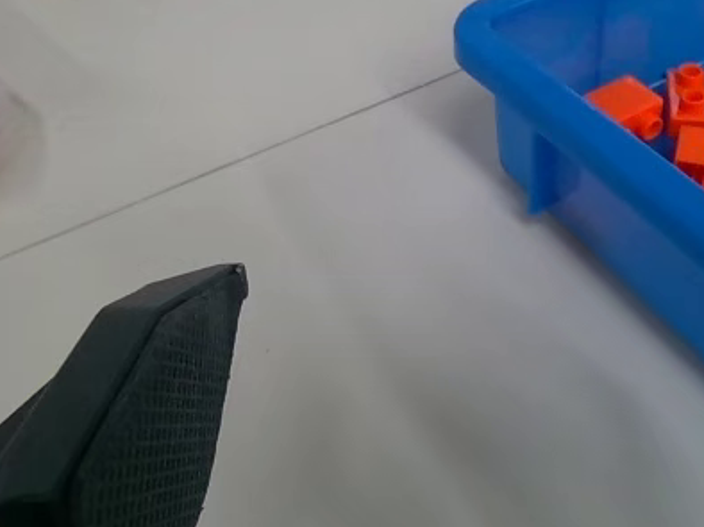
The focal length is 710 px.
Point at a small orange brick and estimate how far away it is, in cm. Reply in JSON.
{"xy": [624, 99], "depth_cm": 24.4}
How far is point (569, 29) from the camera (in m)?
0.23
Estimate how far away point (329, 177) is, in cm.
25.4
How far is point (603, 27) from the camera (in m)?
0.24
